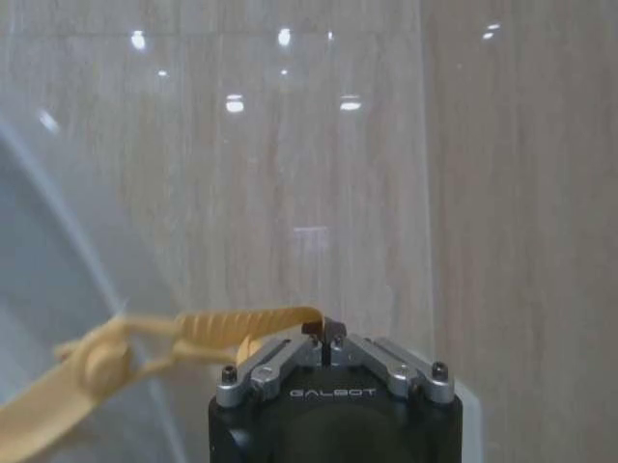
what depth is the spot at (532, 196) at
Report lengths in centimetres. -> 39.6 cm
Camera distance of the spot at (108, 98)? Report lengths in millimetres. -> 609 mm
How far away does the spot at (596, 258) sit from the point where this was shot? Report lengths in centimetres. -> 31.5 cm
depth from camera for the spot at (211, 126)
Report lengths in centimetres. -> 61.1 cm
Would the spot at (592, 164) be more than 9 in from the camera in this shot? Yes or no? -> yes
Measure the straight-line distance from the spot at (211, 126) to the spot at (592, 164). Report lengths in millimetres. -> 574 mm
